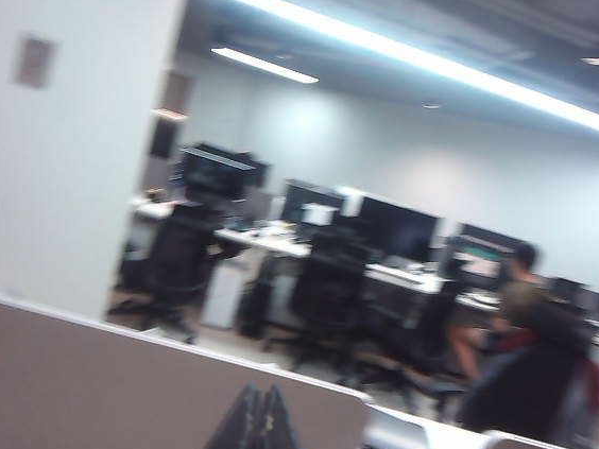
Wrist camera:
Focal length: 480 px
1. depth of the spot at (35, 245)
About 206.1 centimetres.
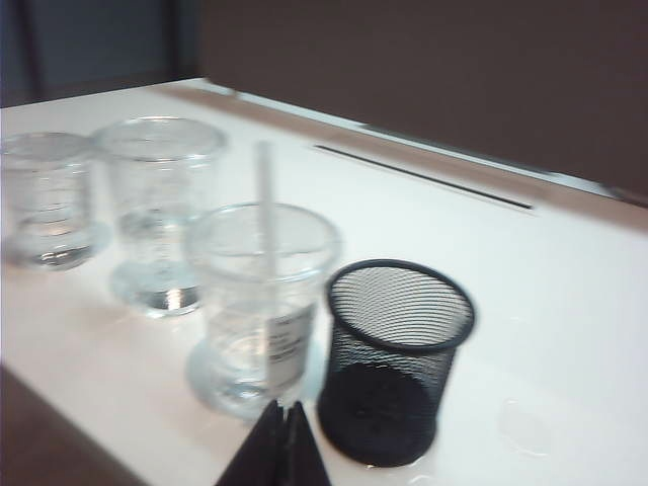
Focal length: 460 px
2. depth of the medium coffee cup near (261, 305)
About 25.9 centimetres.
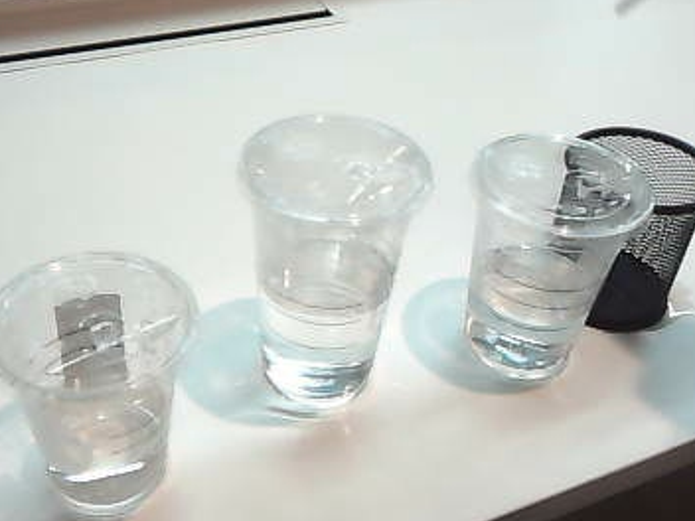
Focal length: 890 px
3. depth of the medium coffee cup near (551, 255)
About 46.5 centimetres.
